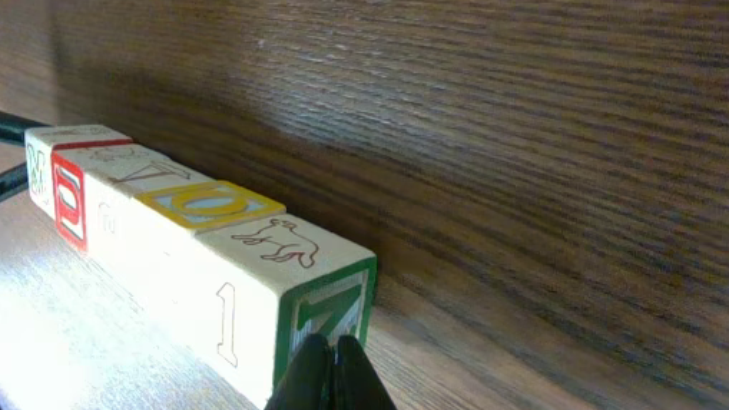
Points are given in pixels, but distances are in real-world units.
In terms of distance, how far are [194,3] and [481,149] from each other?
104 mm

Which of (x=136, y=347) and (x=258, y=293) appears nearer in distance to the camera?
(x=258, y=293)

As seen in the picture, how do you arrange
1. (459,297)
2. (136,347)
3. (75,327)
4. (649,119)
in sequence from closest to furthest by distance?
(649,119), (459,297), (136,347), (75,327)

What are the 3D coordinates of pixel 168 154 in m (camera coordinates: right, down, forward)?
(-0.072, -0.019, 0.165)

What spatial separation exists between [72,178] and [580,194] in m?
0.142

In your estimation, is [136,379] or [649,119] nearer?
[649,119]

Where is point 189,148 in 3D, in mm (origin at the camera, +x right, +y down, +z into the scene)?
(-61, -20, 157)

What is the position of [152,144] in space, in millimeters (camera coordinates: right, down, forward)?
(-81, -23, 170)

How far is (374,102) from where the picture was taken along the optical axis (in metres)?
0.109

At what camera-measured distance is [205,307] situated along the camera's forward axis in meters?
0.102

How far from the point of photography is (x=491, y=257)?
0.327 ft

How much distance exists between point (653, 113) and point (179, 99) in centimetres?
13.7

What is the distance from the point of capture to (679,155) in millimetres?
78

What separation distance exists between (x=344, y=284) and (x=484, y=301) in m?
0.030

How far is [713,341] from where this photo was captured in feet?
0.263

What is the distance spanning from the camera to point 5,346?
1.191 ft

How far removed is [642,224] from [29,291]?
1.153ft

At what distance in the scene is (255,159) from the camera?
13.7 centimetres

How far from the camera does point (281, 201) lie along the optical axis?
0.439ft

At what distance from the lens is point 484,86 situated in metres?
0.094

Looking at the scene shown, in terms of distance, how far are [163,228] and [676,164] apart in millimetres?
104

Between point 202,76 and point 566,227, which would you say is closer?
point 566,227

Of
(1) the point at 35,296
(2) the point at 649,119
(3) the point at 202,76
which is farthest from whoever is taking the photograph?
(1) the point at 35,296
